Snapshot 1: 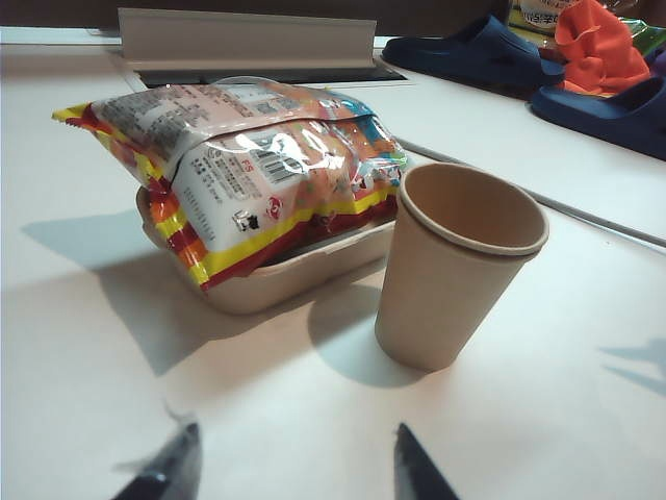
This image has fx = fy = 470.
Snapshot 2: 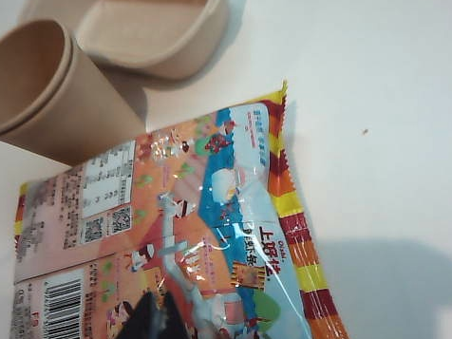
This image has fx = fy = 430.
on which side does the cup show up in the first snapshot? Right
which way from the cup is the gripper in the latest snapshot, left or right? Right
